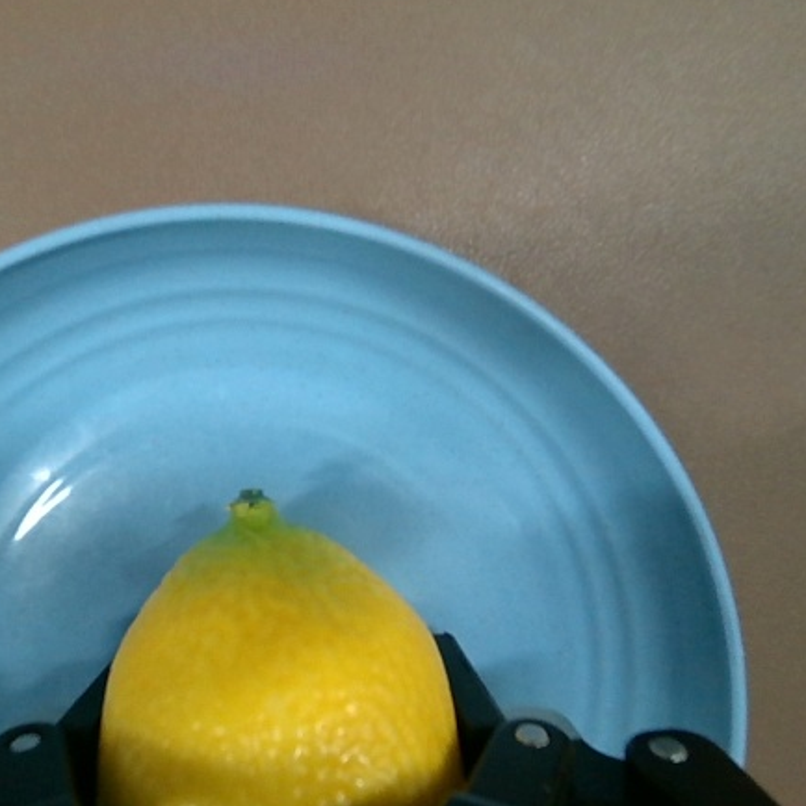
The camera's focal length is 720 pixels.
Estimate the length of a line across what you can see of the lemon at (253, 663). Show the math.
Actual size ≈ 5.3 cm
Opposite edges: (114, 663), (441, 663)
Size in pixels = 441 - 114 = 327 px
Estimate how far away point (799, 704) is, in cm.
16.1
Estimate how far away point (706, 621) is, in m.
0.13
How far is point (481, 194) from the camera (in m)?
0.15
